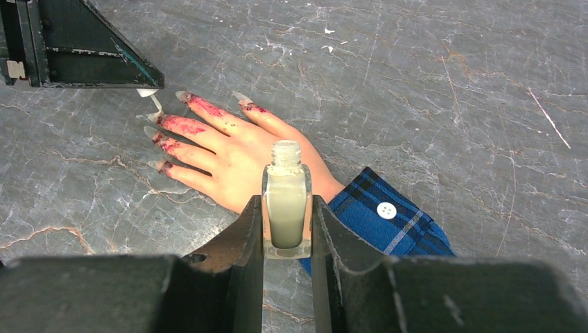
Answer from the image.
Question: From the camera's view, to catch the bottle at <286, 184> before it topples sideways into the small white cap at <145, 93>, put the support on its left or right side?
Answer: left

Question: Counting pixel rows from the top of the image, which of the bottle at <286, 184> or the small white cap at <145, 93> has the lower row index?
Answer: the small white cap

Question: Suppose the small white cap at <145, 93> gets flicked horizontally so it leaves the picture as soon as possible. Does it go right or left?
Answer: left

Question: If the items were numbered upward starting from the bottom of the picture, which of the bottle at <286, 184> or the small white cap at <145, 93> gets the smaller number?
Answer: the bottle

